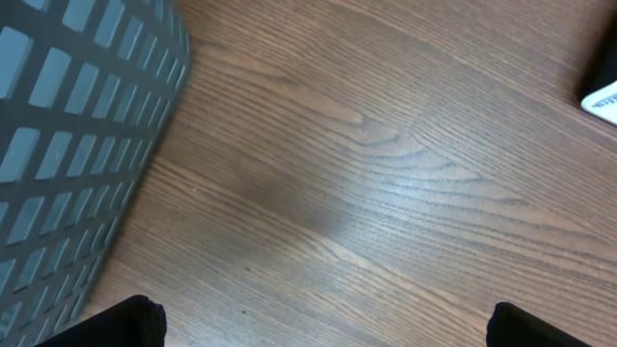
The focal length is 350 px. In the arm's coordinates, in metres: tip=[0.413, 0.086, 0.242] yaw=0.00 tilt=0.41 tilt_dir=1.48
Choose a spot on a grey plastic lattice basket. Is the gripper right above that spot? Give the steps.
Grey plastic lattice basket: pixel (83, 59)
Going straight down, the gripper lands at: (311, 215)
Error right in the image ≈ -0.112 m
Error up in the image ≈ 0.094 m
Image right, in the arm's axes = (cos(yaw), sin(yaw)) = (cos(0.00), sin(0.00)) = (1.000, 0.000)
Image up, in the arm's axes = (-sin(yaw), cos(yaw)) = (0.000, 1.000)
Move = error right * image right + error up * image up = -0.112 * (1.000, 0.000) + 0.094 * (0.000, 1.000) = (-0.112, 0.094) m
Target = tip + move = (0.413, 0.086) + (-0.112, 0.094) = (0.301, 0.180) m
Distance to move = sqrt((-0.112)^2 + 0.094^2) = 0.146 m
Lined up (within 0.02 m)? 0.146 >= 0.02, so no
